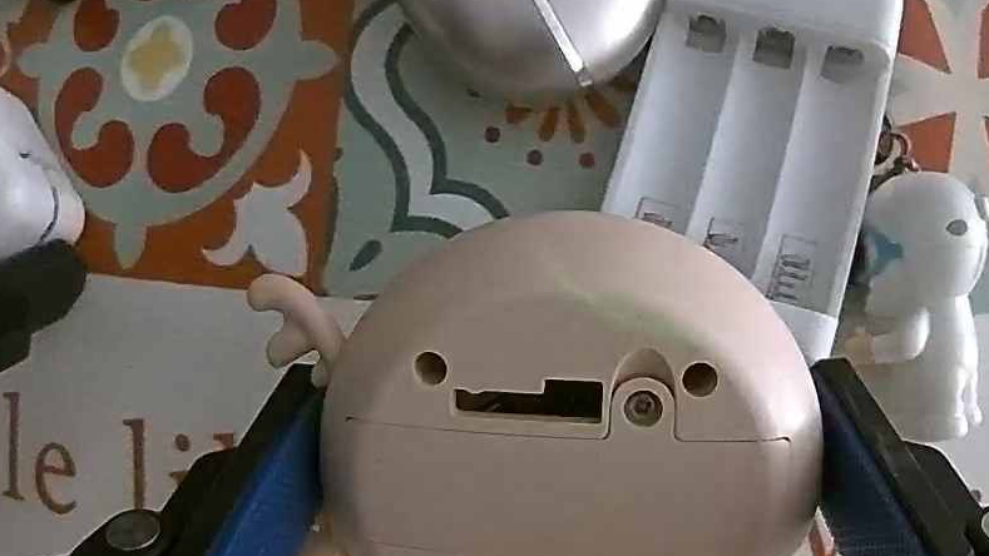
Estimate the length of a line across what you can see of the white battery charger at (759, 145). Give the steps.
Real span ≈ 4.7 cm
Edges: (631, 111), (870, 175)
Apparent span = sqrt((870 - 631)^2 + (175 - 111)^2) = 247 px
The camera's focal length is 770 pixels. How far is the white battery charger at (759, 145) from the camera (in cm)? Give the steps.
Depth = focal length * real span / apparent span = 770 * 4.7 / 247 = 14.7 cm
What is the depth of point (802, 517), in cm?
9.1
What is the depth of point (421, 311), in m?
0.094
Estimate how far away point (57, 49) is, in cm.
15.7
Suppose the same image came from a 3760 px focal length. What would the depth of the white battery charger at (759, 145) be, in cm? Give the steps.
Depth = focal length * real span / apparent span = 3760 * 4.7 / 247 = 71.5 cm
